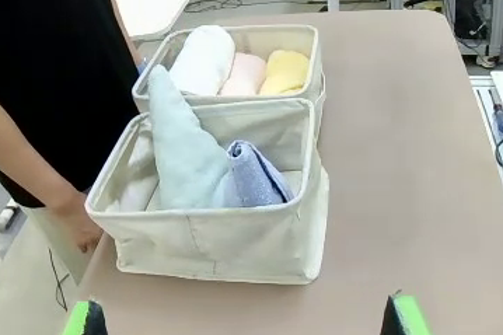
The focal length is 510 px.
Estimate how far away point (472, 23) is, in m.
2.552
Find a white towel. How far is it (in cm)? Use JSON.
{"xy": [201, 69], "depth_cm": 79.2}
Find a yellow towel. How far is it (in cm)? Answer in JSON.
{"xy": [287, 66], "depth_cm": 86.2}
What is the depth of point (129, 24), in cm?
136.8
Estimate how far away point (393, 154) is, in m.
0.770
